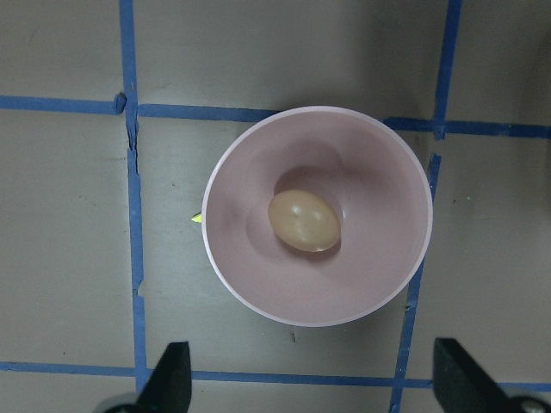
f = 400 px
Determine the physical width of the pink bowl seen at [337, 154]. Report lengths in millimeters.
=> 147mm.
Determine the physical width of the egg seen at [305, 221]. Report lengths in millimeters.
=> 58mm.
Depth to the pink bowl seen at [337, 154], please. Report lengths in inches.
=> 11.8in.
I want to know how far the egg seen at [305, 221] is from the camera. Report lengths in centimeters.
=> 28.6cm.
